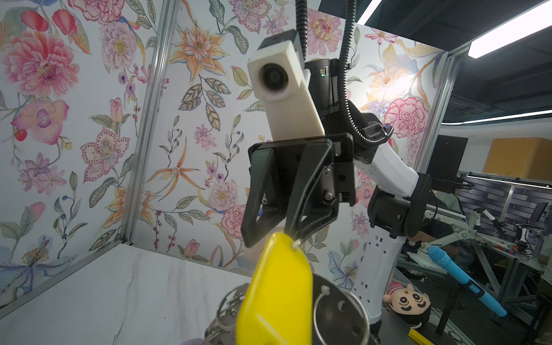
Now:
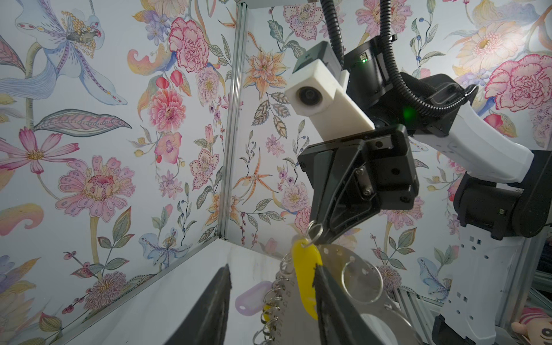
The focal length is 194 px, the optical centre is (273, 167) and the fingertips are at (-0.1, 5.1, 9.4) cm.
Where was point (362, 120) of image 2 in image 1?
[317, 123]
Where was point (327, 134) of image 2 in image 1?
[278, 130]
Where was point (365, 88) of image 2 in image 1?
[318, 101]
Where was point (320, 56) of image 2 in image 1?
[291, 39]
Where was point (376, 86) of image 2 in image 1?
[327, 103]
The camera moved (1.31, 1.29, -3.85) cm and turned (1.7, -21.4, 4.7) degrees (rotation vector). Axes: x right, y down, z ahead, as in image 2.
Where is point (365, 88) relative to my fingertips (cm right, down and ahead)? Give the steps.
Match in image 1: (318, 101)
Lens distortion: small
Corrected for the turn = (318, 101) rotated by (-1.7, 21.4, -4.7) degrees = (398, 89)
Disparity in x = 398 − 365 = 33 px
Pixels from centre = 398 − 273 = 125 px
Depth = (focal length × move right − pixels from centre × move ahead) / disparity = (194 × 1.31 − 125 × (-3.85)) / 33 = (254.14 − (-481.25)) / 33 = 735.39 / 33 = 22.3 cm
Right of the camera ≈ 10.6 cm
Down from the camera ≈ -8.6 cm
From the fingertips = (right, down, depth) − fingertips = (10.6, -8.6, 22.3) − (-0.1, 5.1, 9.4) = (10.7, -13.7, 12.9) cm
Would closing now pinch that exact spot? no
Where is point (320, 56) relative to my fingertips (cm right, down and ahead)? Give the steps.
Match in image 1: (291, 39)
Lens distortion: small
Corrected for the turn = (291, 39) rotated by (-1.7, 21.4, -4.7) degrees = (357, 31)
Disparity in x = 357 − 320 = 37 px
Pixels from centre = 357 − 273 = 84 px
Depth = (focal length × move right − pixels from centre × move ahead) / disparity = (194 × 1.31 − 84 × (-3.85)) / 37 = (254.14 − (-323.4)) / 37 = 577.54 / 37 = 15.6 cm
Right of the camera ≈ 3.8 cm
Down from the camera ≈ -8.4 cm
From the fingertips = (right, down, depth) − fingertips = (3.8, -8.4, 15.6) − (-0.1, 5.1, 9.4) = (3.9, -13.5, 6.2) cm
Would closing now pinch that exact spot? no
